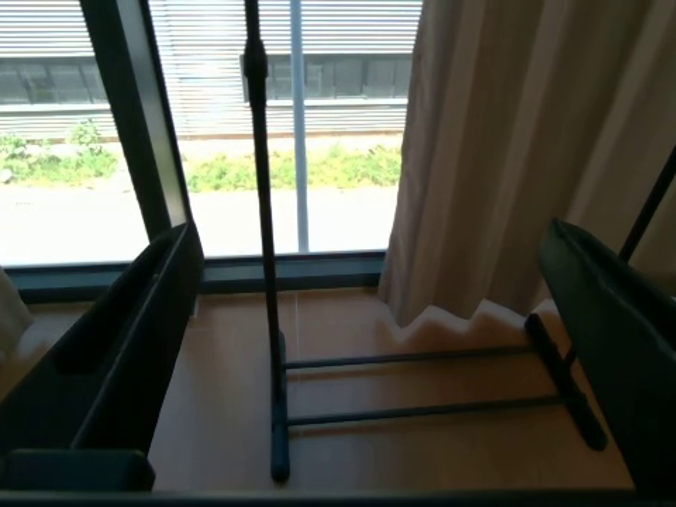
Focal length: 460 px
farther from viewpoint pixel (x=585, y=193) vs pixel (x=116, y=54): pixel (x=585, y=193)
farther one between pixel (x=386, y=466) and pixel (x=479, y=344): pixel (x=479, y=344)
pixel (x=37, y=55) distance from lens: 1047 millimeters
